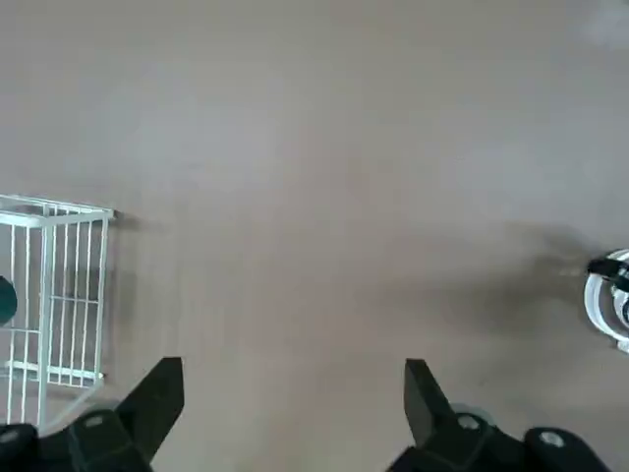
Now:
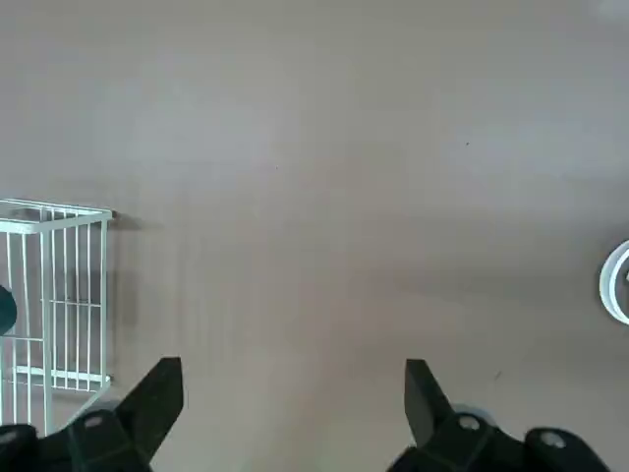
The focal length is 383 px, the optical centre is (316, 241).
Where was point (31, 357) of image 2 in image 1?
[28, 352]
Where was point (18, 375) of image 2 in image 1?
[14, 370]
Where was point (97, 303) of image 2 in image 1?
[95, 300]
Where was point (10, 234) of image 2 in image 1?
[15, 227]
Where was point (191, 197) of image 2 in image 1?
[191, 198]
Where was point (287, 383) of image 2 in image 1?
[279, 386]
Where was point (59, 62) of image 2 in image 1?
[69, 64]
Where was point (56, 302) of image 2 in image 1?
[54, 297]
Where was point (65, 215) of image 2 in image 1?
[67, 212]
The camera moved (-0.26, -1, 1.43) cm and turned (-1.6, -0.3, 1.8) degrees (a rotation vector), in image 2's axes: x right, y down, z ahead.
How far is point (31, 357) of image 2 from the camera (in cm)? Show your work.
Match in image 1: (28, 352)
Lens distortion: small
With the camera's turn undone = (28, 352) rotated by (1.6, 0.3, -1.8) degrees = (37, 349)
Disparity in y = 349 - 357 = -8 px, too small to triangulate
Depth by eye: about 63.9 cm
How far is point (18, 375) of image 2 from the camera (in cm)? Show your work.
Match in image 1: (14, 370)
Lens distortion: small
With the camera's turn undone = (14, 370) rotated by (1.6, 0.3, -1.8) degrees = (24, 367)
Disparity in y = 367 - 375 = -8 px, too small to triangulate
Depth by eye: about 64.4 cm
